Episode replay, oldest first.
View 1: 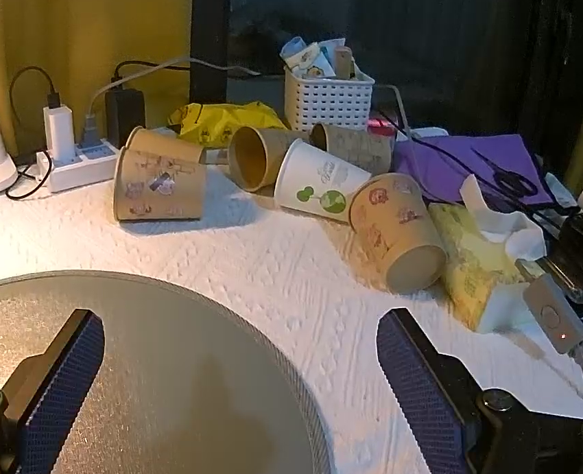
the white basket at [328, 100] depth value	0.482 metres.
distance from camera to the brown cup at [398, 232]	0.314 metres.
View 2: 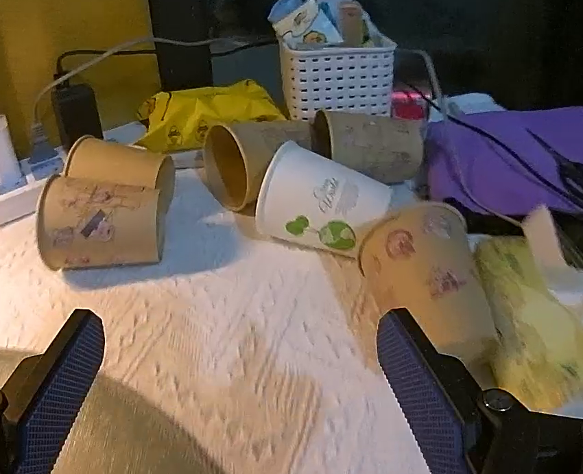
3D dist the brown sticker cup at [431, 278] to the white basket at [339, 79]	0.216 metres.
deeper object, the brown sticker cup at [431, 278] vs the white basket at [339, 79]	The white basket.
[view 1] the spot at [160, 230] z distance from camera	0.381 metres.
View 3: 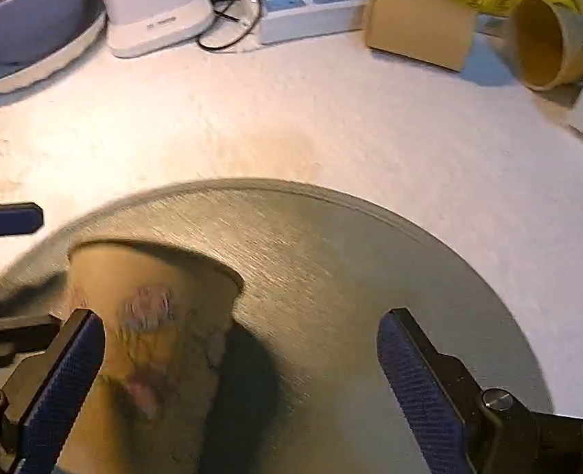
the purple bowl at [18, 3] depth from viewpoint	0.248 metres.
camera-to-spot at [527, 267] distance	0.200 metres.
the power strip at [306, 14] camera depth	0.310 metres.
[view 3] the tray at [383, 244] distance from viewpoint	0.212 metres.
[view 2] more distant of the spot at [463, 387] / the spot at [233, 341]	The spot at [233, 341].
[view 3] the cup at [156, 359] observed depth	0.125 metres.
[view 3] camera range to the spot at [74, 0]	0.300 metres.
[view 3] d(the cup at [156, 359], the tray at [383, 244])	0.129 metres.
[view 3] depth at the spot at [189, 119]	0.276 metres.
